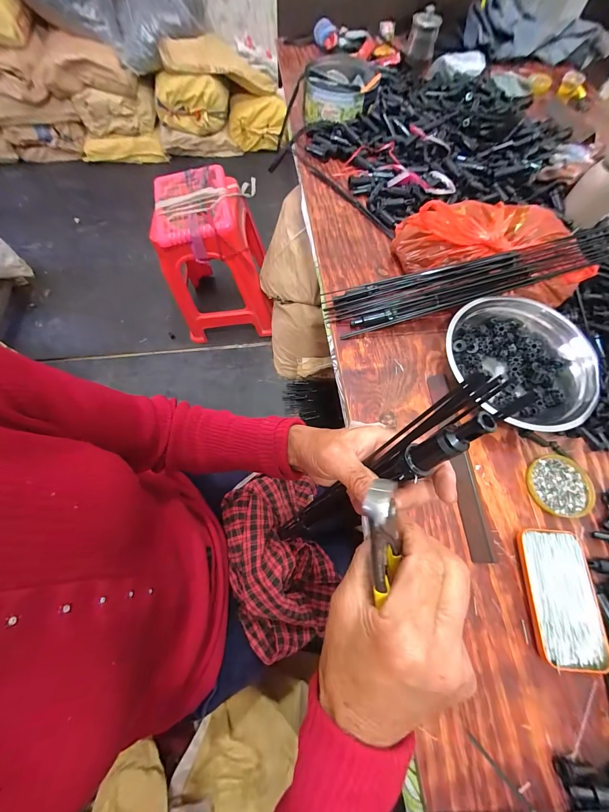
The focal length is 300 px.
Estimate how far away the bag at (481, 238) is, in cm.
52.6
